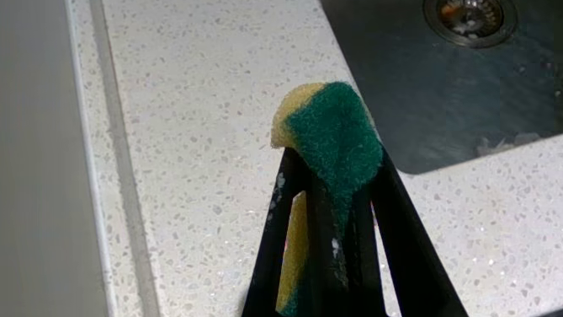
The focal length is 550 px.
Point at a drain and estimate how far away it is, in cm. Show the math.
Pixel: (470, 11)
Edge pixels: (424, 0), (516, 22)
Span in the image = √((516 - 424)² + (22 - 0)²) = 95 px
Real span ≈ 12.1 cm
Depth = focal length · real span / span in the image = 550 · 12.1 / 95 = 70.1 cm
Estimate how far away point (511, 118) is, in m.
0.636
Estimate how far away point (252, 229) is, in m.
0.333
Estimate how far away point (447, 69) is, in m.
0.668
